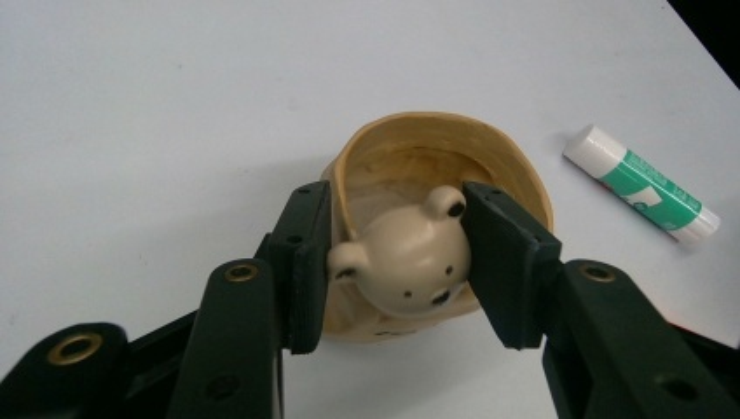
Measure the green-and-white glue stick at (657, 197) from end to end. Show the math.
Physical size ~ 9.8 cm
Edges: (575, 136), (707, 234)
Size in pixels = sqrt((707 - 575)**2 + (234 - 136)**2) = 164 px
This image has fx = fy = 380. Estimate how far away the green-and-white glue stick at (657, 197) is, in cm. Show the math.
Distance from the camera = focal length * physical size / size in pixels = 380 * 9.8 / 164 = 22.7 cm
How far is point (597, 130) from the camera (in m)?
0.237
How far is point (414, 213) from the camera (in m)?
0.074
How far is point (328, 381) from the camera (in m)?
0.160
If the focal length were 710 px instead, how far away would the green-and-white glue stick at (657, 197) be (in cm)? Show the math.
Distance from the camera = focal length * physical size / size in pixels = 710 * 9.8 / 164 = 42.4 cm
